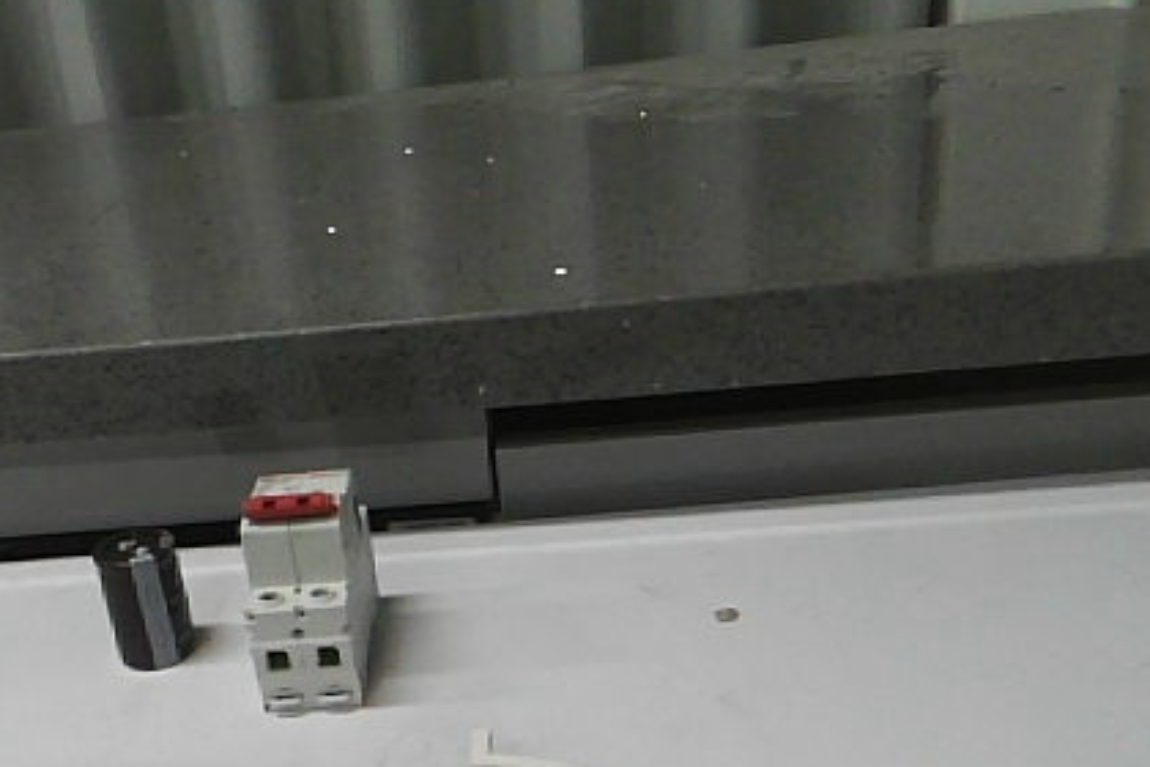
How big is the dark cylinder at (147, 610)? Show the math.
True size ≈ 5.2 cm
Edge pixels: (129, 531), (160, 667)
Size in pixels = √((160 - 129)² + (667 - 531)²) = 139 px
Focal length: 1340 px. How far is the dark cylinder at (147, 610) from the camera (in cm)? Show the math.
Depth = focal length × true size / size in pixels = 1340 × 5.2 / 139 = 50.1 cm
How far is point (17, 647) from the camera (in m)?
0.530
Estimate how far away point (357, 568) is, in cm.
47.4
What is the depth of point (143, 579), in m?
0.489
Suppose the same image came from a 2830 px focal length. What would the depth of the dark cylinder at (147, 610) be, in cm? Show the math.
Depth = focal length × true size / size in pixels = 2830 × 5.2 / 139 = 105.9 cm
